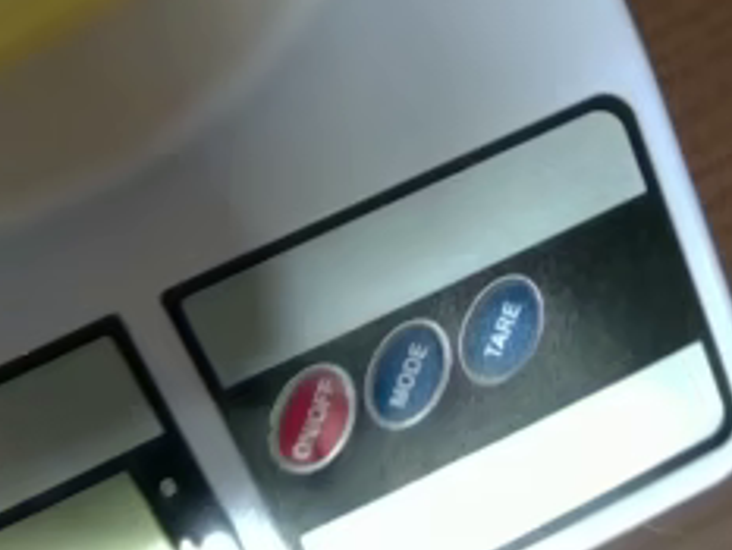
(1) Point (x=164, y=491) — depth in inches? Leave out the unit.
Solution: 5.4
(2) Tell me the distance between the camera and point (x=504, y=193). [inches] Leave out the unit.
Solution: 5.4
(3) Has point (x=397, y=407) got more than 10 in of space between it and the camera? (Y/N)
Solution: N
(4) distance from camera to point (x=491, y=180) in inches? Leave out the unit.
Solution: 5.4
